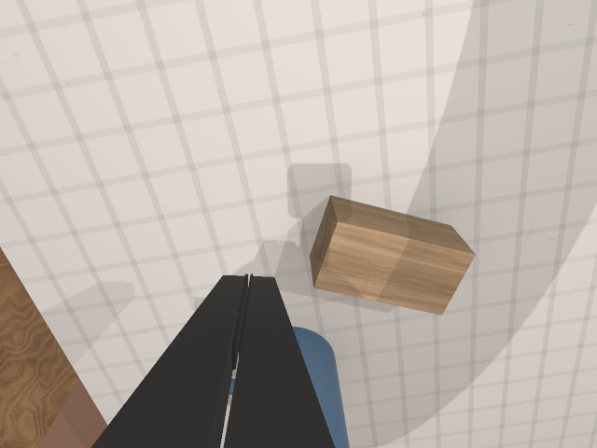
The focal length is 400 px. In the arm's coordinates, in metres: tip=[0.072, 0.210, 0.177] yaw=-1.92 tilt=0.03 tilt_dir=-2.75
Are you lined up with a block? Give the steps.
Block: pixel (388, 257)
Where the gripper would land: (262, 176)
Gap right in the picture ≈ 0.066 m
Gap up in the picture ≈ -0.029 m
Picture right, in the arm's axes = (cos(yaw), sin(yaw)) = (cos(-1.92), sin(-1.92)) = (-0.342, -0.940)
Picture up, in the arm's axes = (-sin(yaw), cos(yaw)) = (0.940, -0.342)
Move = gap right × picture right + gap up × picture up = 0.066 × (-0.342, -0.940) + (-0.029) × (0.940, -0.342) = (-0.050, -0.052) m
Goal = tip + move = (0.072, 0.210) + (-0.050, -0.052) = (0.022, 0.158) m
Length of the move = √((-0.050)² + (-0.052)²) = 0.072 m
Lined up (within 0.02 m)? 0.072 ≥ 0.02, so no
